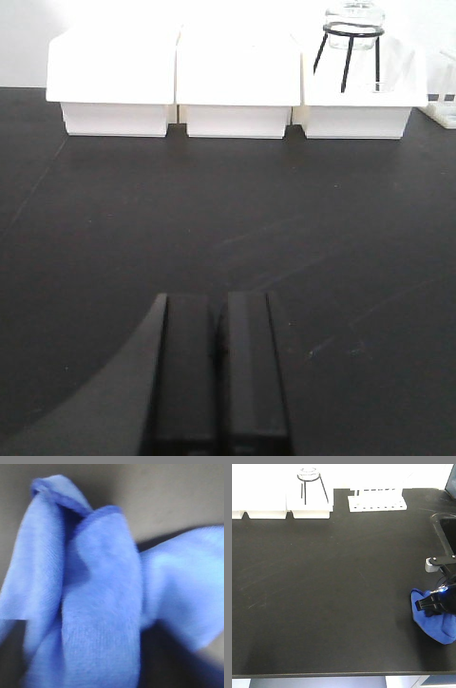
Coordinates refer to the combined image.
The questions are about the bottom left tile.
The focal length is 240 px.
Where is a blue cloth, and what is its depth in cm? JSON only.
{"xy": [99, 586], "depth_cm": 11.7}
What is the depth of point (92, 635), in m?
0.11
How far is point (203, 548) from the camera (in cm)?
13.8
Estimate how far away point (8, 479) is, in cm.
13.7
